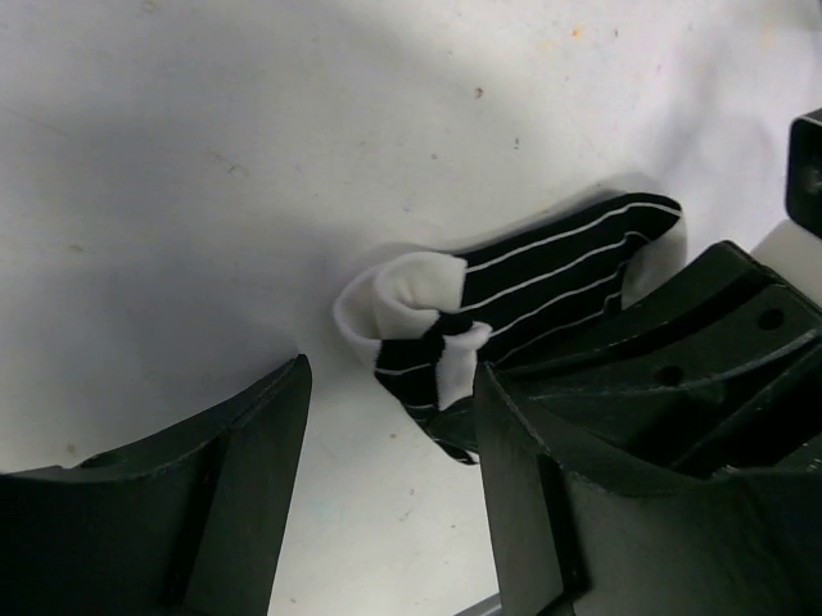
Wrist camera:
remaining fingertip advance to the sock at (424, 315)	0.018 meters
L/R offset from the gripper to the sock at (424, 315)	0.010 meters to the right
